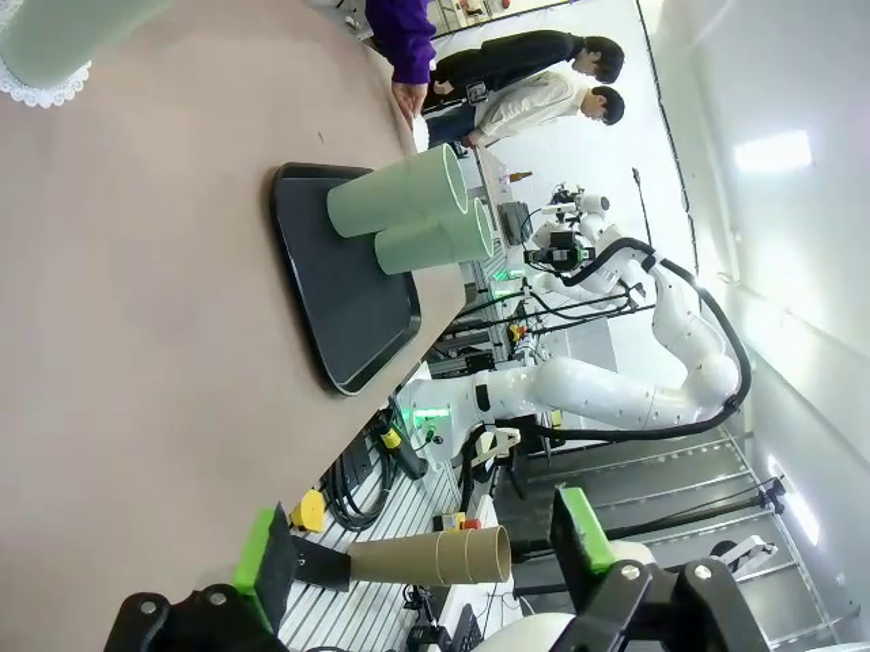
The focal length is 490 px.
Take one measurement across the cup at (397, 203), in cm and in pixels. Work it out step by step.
Physical size ≈ 7.0 cm
Edges: (389, 166), (402, 224)
Size in pixels = √((402 - 389)² + (224 - 166)²) = 59 px
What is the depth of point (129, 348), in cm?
27.0
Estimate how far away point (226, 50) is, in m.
0.414
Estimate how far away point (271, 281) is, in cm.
44.5
